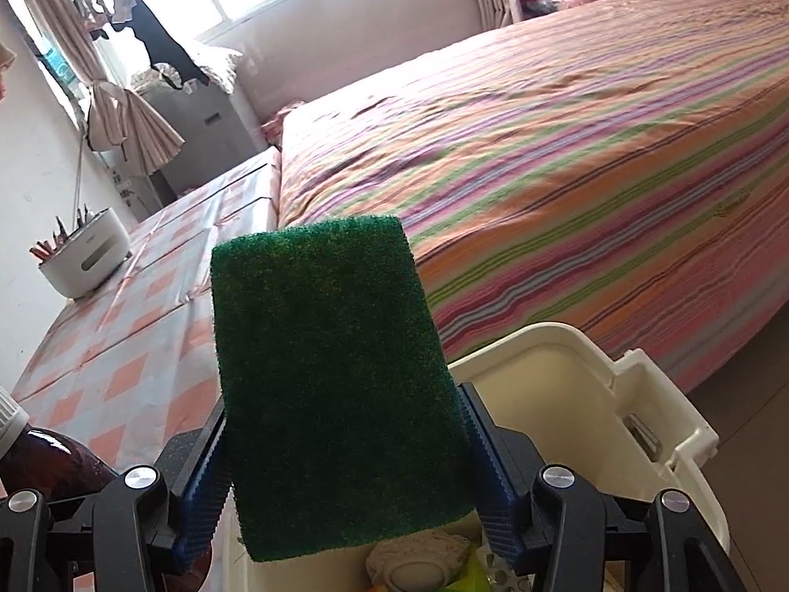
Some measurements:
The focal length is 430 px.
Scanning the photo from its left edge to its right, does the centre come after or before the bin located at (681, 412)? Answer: before
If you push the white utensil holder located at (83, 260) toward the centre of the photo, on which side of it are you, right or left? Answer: left
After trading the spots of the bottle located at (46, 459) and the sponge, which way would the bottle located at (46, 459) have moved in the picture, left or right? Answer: right
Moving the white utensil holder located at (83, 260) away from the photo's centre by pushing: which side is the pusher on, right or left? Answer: right
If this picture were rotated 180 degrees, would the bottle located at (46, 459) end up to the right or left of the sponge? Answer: right
